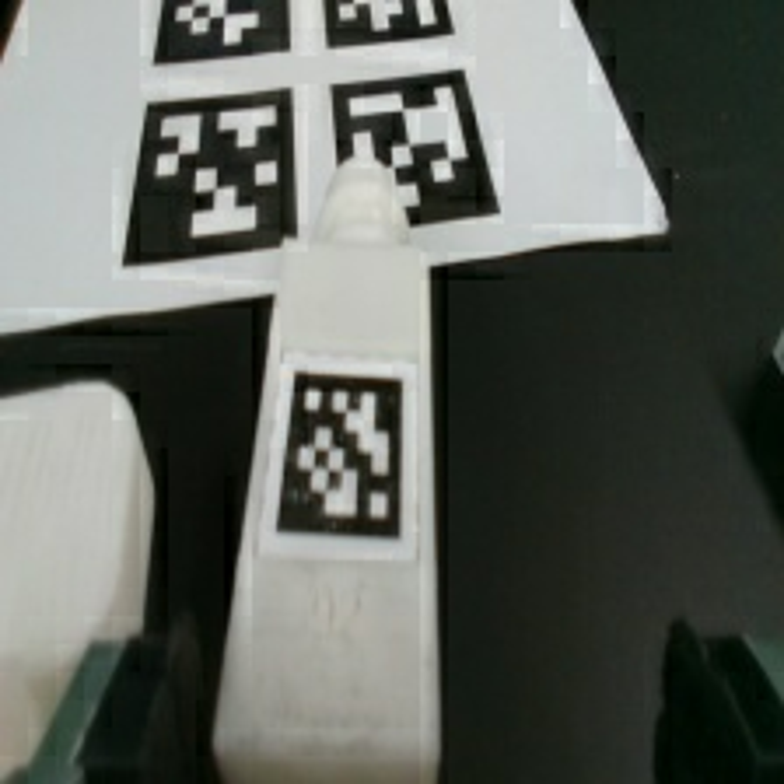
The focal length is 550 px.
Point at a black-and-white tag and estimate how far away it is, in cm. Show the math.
Position in the image: (215, 176)
Opposite edges: (137, 185), (290, 169)
Size in pixels = √((290 − 137)² + (185 − 169)²) = 154 px
True size ≈ 4.6 cm
Distance from the camera = focal length × true size ÷ size in pixels = 550 × 4.6 ÷ 154 = 16.4 cm
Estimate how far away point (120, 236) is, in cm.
15.9
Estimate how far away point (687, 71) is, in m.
0.203
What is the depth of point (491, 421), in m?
0.136
